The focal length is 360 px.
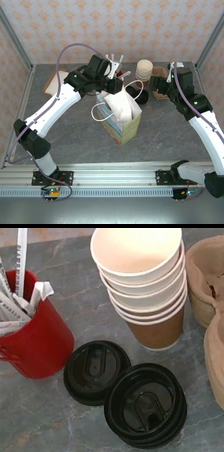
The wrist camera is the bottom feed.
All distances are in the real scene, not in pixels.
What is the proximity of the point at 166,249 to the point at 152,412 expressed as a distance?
177 millimetres

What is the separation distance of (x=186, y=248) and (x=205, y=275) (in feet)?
0.393

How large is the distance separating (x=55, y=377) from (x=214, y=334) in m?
0.228

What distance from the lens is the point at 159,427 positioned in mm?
376

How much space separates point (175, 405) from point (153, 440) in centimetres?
4.2

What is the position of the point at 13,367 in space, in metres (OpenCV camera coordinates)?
(-0.137, 0.038, 0.517)

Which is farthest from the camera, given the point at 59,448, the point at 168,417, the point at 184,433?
the point at 59,448

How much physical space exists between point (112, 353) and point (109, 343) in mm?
22

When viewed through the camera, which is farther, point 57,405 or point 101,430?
point 57,405

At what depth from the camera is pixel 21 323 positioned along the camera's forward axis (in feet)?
1.293

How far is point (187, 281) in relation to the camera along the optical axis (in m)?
0.408

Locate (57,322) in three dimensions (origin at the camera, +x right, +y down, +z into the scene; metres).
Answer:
(-0.068, -0.023, 0.460)

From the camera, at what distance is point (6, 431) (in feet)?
1.550

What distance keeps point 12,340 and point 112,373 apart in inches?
5.04

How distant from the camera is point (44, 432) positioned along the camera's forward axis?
1.506 ft

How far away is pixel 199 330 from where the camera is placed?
18.74 inches

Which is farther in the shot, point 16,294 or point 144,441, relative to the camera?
point 16,294

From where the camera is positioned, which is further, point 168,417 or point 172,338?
point 172,338

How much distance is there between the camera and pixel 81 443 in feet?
1.448

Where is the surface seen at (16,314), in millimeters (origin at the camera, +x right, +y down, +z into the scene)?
(-115, -32, 439)

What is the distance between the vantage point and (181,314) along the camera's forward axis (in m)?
0.413

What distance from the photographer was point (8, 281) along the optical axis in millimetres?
454

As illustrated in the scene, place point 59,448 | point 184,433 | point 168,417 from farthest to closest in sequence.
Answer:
point 59,448, point 184,433, point 168,417
